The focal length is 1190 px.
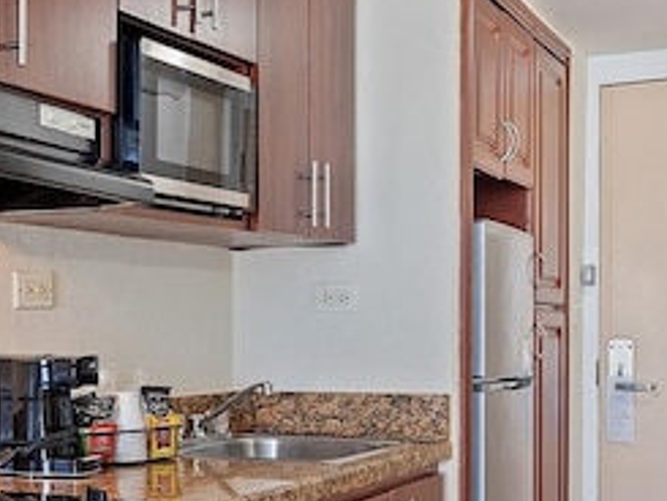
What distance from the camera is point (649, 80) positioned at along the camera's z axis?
4.34m

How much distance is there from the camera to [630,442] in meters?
4.28

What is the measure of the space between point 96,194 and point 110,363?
2.52 ft

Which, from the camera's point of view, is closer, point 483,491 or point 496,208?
point 483,491

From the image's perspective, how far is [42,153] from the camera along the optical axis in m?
1.89

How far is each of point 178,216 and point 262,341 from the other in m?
0.90

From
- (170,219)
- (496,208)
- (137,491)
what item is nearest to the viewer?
(137,491)

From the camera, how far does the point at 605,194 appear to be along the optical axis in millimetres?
4359

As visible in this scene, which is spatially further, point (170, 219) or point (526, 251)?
point (526, 251)

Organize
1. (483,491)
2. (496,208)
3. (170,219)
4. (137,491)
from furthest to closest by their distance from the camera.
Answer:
(496,208) > (483,491) > (170,219) > (137,491)

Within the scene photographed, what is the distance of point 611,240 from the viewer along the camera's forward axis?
172 inches

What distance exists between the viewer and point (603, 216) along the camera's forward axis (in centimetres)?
436

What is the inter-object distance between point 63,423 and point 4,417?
12 cm

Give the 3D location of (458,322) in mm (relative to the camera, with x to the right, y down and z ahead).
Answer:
(298, 178, 2958)

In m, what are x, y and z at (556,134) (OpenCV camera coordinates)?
(0.70, -0.36, 4.02)

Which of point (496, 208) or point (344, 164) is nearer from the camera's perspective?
point (344, 164)

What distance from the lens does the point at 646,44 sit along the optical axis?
425cm

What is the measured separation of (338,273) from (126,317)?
64 centimetres

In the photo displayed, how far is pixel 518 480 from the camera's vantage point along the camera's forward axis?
3303 mm

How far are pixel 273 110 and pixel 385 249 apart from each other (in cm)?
53

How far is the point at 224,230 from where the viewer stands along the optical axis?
2.60m

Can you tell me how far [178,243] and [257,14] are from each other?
59 centimetres

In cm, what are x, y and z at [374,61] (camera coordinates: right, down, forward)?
(9, -47, 311)
